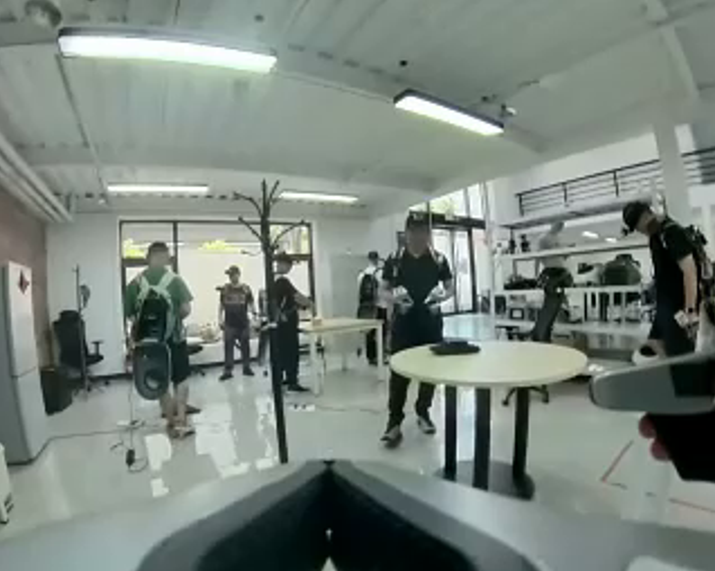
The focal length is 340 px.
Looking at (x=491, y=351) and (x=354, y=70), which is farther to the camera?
(x=354, y=70)

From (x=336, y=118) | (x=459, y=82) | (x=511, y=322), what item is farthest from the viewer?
(x=511, y=322)

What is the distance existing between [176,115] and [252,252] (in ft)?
8.96

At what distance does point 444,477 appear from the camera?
1745 millimetres

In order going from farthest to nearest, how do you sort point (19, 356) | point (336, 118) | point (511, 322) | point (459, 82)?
point (511, 322) > point (336, 118) > point (459, 82) > point (19, 356)

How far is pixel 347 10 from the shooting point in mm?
1807

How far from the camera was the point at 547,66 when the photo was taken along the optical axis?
236.3 centimetres

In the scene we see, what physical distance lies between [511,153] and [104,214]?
568.5cm

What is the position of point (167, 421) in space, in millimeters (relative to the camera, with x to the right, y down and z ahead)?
(-1615, 1156, 2511)

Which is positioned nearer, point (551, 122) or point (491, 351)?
point (491, 351)

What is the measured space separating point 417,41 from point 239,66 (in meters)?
1.26

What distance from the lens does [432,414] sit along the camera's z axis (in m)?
2.85

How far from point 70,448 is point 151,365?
1036mm

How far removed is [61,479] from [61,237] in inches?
149.35

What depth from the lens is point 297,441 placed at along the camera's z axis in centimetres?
238.6

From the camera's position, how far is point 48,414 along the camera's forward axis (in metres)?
2.65

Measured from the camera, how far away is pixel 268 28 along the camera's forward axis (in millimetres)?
1871

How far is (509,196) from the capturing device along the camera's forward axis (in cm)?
615.7

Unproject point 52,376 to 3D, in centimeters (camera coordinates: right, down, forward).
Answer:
(-327.5, 94.6, 278.6)

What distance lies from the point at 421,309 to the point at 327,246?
124.64 inches

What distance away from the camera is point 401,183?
16.052 feet

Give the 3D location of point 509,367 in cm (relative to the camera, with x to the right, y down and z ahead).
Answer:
(66.7, 35.2, 140.8)

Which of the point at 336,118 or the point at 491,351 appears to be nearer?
the point at 491,351
